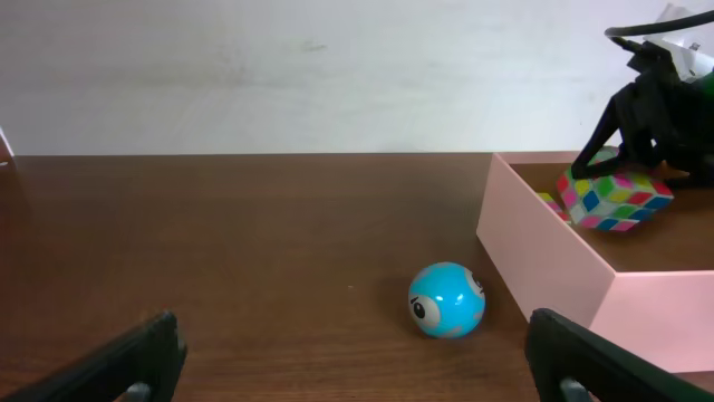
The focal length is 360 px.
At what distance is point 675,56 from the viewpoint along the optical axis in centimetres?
28.7

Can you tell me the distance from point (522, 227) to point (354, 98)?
1.184 feet

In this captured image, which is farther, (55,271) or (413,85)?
(413,85)

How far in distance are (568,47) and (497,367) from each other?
0.512 meters

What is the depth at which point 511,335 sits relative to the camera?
29.8 cm

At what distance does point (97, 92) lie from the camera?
0.558m

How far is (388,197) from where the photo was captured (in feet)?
1.615

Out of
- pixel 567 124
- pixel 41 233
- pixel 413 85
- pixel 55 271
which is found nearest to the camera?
pixel 55 271

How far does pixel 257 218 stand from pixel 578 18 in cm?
54.7

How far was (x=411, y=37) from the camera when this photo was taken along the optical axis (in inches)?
21.23

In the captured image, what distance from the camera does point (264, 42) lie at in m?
0.534

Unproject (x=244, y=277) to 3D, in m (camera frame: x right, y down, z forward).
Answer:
(-0.111, 0.074, 0.353)

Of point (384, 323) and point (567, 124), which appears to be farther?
point (567, 124)

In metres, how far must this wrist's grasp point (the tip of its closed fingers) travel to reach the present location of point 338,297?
0.244

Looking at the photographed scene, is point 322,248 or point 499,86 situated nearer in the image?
point 322,248

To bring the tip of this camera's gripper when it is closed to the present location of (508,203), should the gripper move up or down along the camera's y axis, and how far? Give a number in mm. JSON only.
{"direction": "up", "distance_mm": 32}

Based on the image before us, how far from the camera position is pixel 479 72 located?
56.9cm

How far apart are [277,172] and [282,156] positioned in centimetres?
5.9

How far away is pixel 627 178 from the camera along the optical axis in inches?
11.98

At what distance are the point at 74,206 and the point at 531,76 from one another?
27.00 inches

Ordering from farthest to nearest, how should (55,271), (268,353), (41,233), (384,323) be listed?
(41,233)
(55,271)
(384,323)
(268,353)

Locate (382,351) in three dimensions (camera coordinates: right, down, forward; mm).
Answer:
(19, 117, 283)

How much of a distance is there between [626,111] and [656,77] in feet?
0.093

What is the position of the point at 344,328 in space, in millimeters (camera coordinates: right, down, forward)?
(-12, 105, 301)

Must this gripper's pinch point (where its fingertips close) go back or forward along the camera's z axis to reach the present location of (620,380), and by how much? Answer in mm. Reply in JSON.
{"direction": "back", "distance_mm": 32}

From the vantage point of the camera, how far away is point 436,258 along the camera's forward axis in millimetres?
382

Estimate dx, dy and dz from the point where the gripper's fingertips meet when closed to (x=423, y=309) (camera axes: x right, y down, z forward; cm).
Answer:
(5.0, 4.7, 17.7)
